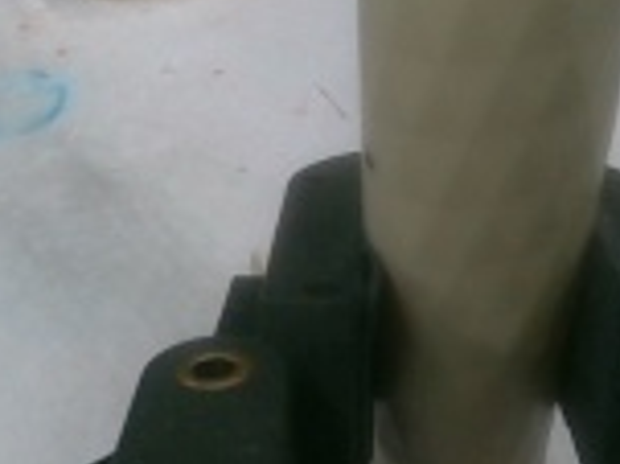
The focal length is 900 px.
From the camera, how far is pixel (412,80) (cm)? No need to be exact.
7 centimetres
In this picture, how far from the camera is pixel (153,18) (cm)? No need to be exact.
40 centimetres
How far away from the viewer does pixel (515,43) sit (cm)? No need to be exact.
7 centimetres
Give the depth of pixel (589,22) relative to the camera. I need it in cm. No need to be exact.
7 centimetres
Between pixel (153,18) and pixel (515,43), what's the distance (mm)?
346 millimetres
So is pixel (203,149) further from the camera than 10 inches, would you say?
Yes
